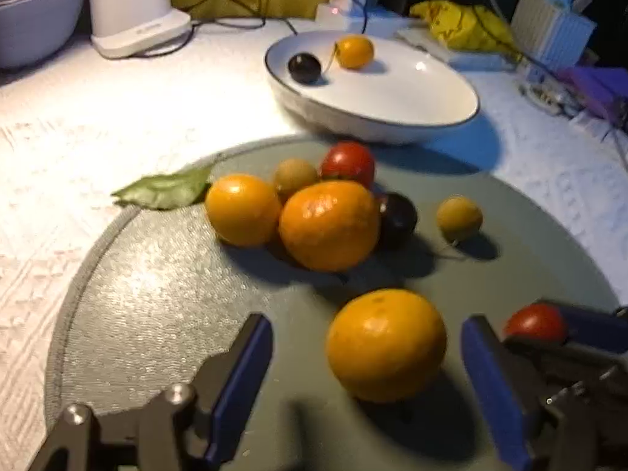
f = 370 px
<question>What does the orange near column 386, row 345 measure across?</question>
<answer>about 0.041 meters</answer>
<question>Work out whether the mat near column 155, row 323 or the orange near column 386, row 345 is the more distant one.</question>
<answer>the mat</answer>
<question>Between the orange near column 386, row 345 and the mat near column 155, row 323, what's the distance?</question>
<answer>about 0.096 meters</answer>
